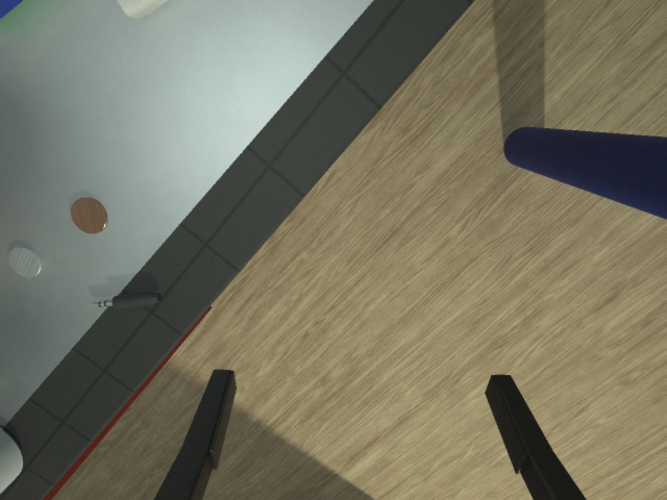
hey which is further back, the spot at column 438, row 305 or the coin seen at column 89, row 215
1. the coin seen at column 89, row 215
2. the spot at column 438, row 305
2
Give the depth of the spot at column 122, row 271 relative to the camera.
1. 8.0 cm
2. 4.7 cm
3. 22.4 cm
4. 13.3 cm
3
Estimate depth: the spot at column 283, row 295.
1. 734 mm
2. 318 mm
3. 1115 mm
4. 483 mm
3
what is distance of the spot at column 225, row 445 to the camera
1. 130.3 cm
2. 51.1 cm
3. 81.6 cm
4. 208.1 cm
1
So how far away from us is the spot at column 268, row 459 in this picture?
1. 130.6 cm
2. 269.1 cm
1
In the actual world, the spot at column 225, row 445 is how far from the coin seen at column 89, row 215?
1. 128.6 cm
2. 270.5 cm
1
